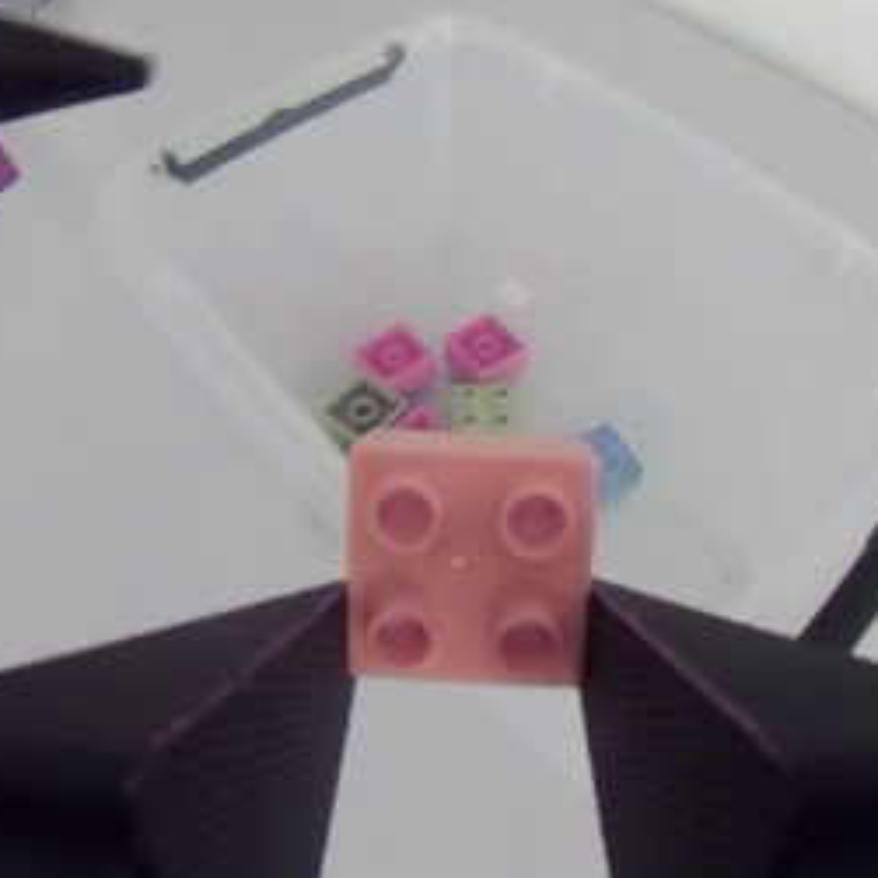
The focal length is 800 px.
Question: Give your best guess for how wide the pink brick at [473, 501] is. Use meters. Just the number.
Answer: 0.029

